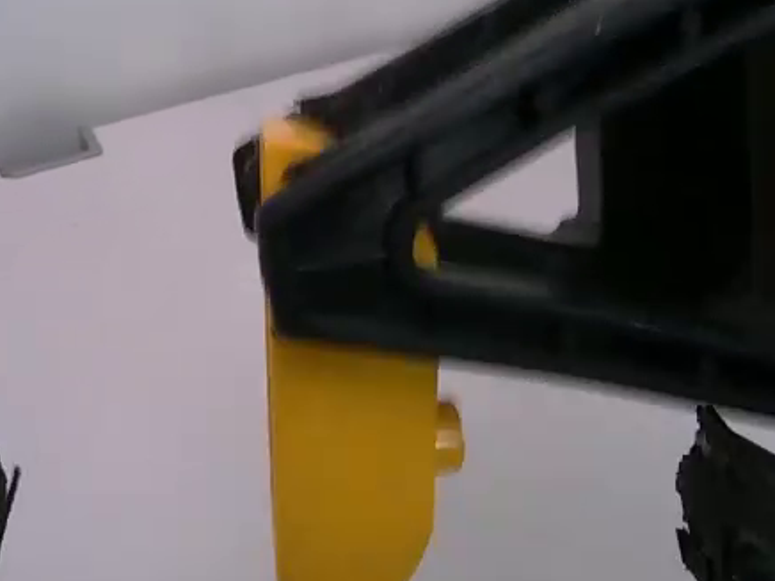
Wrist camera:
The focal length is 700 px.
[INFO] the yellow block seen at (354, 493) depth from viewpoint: 88 mm
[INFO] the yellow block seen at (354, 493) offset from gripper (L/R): right by 2 mm
